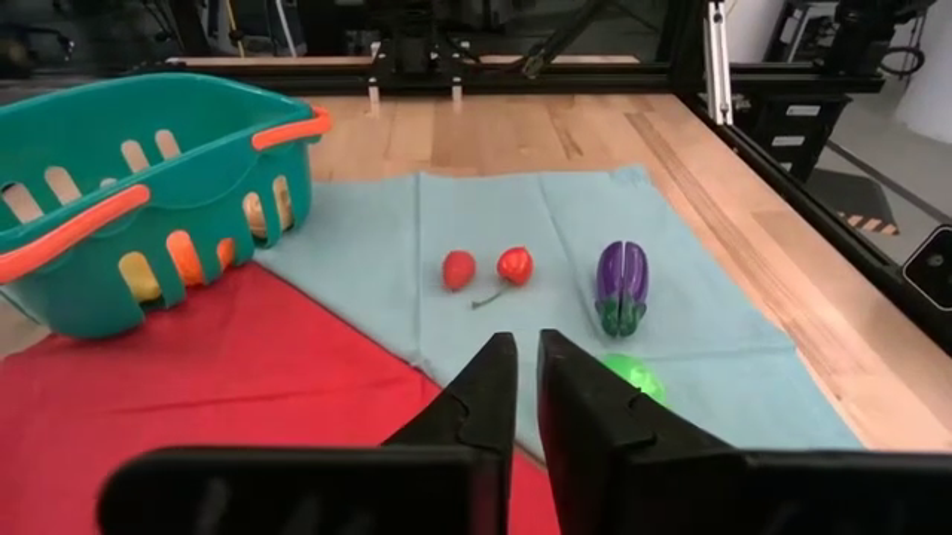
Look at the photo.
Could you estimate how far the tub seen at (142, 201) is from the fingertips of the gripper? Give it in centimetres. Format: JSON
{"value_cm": 23.7}
